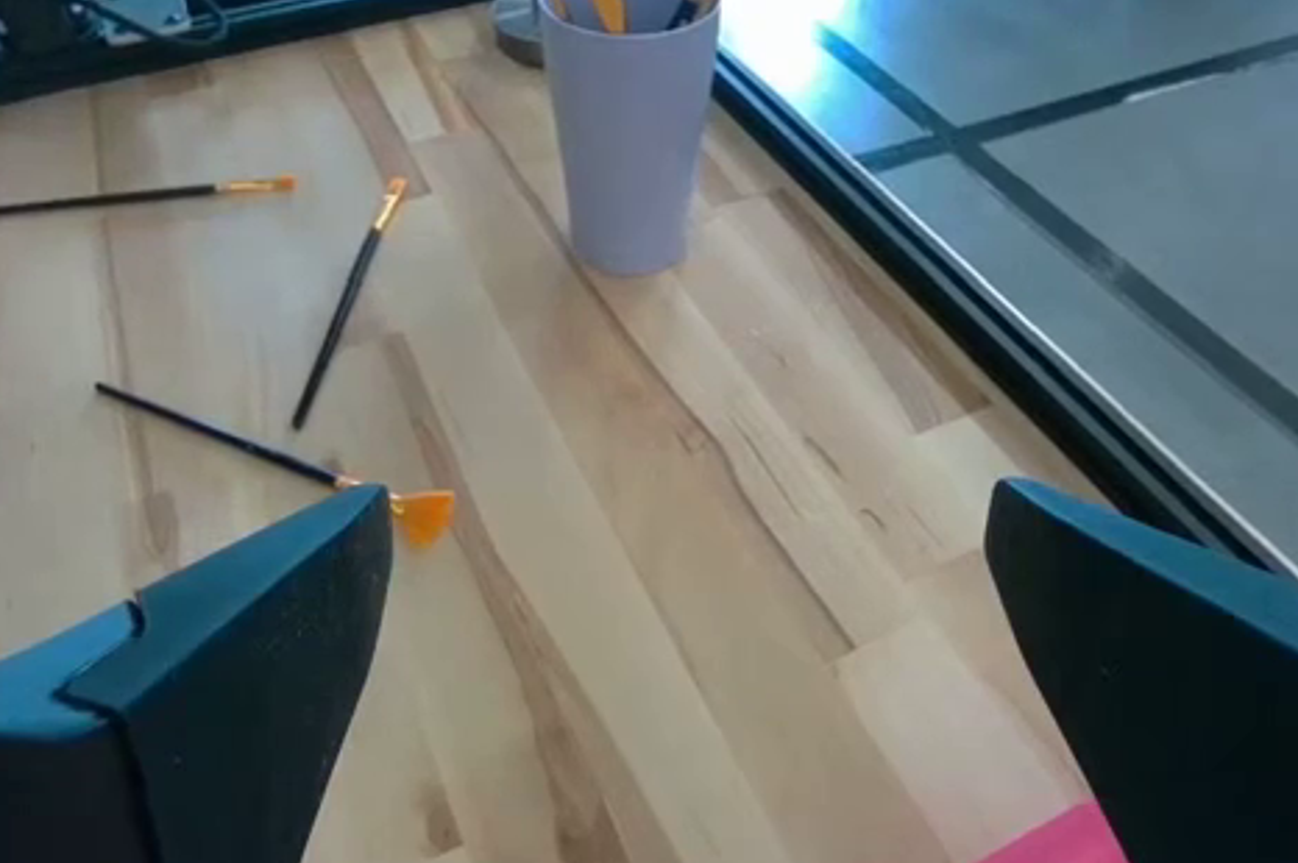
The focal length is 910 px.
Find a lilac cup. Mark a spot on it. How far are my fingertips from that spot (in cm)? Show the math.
Where the fingertips would meet: pixel (715, 527), depth ≈ 10.9 cm
Lilac cup: pixel (630, 115), depth ≈ 37.6 cm
Forward = object depth - fingertip depth = 37.6 - 10.9 = 26.7 cm
Right of the fingertips ≈ -0.9 cm
Down from the fingertips ≈ -12.6 cm
Straight-line distance = √(forward² + right² + down²) = √(26.7² + (-0.9)² + (-12.6)²) = 29.5 cm
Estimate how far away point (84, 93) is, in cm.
56.3
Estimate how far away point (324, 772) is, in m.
0.089
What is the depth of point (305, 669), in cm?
8.3
